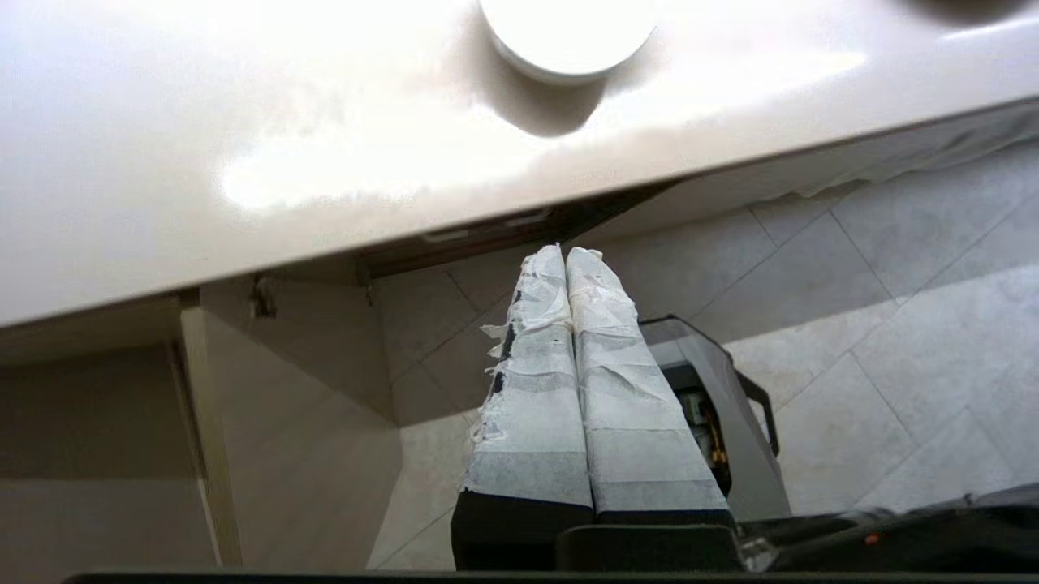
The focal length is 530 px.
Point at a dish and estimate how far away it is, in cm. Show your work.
Pixel: (567, 32)
Opposite edges: (493, 42), (644, 42)
Size in pixels = 644 − 493 = 151 px
Actual size ≈ 9.4 cm
Distance from the camera = focal length × actual size ÷ size in pixels = 530 × 9.4 ÷ 151 = 33.0 cm
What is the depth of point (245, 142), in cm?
36.0
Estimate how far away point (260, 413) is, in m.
0.469
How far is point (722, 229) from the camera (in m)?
1.350
